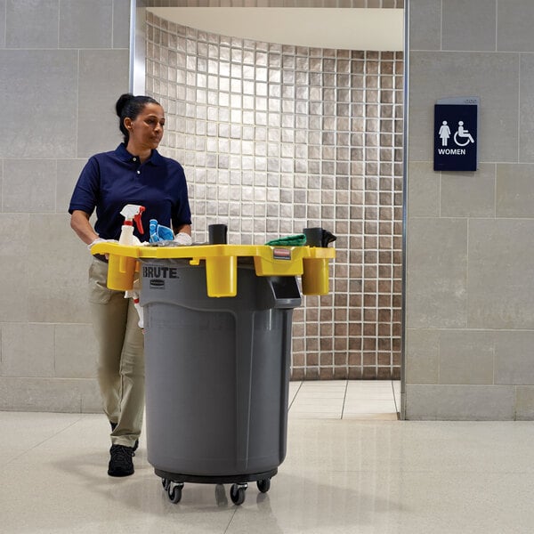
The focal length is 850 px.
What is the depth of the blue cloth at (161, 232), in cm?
297.1
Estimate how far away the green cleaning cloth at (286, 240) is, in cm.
266.6
